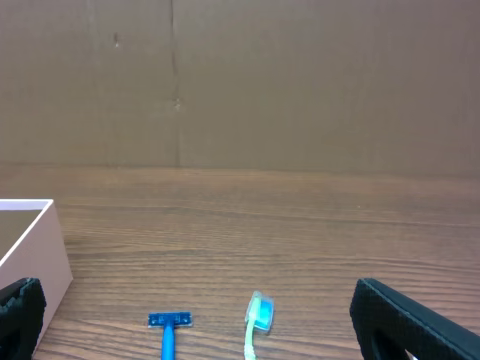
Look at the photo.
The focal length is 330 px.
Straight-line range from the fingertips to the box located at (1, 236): 31.7 centimeters.
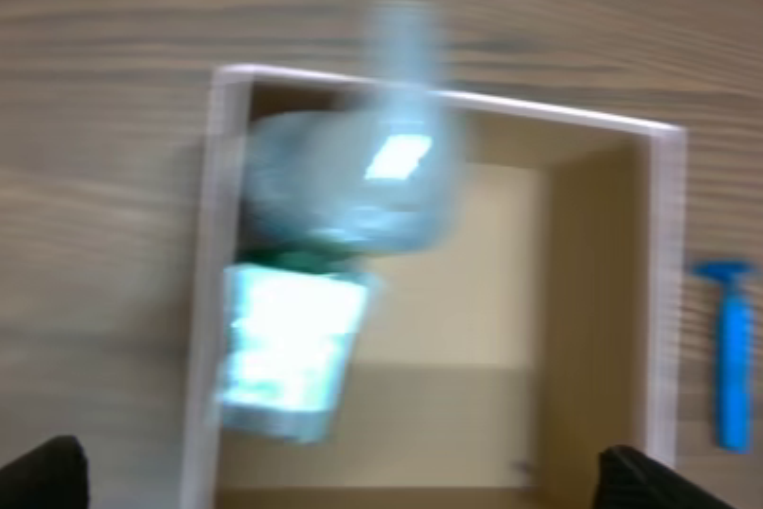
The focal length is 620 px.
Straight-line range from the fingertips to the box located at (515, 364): 27.0 centimeters.
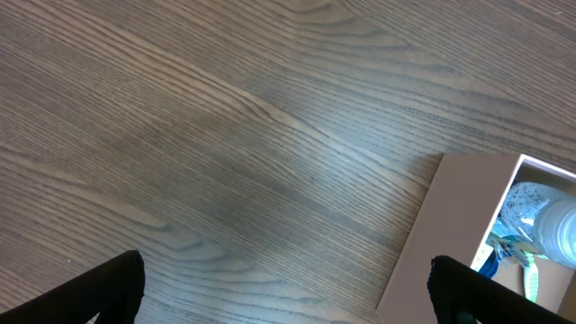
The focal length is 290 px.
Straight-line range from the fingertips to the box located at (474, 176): 21.5 centimeters.
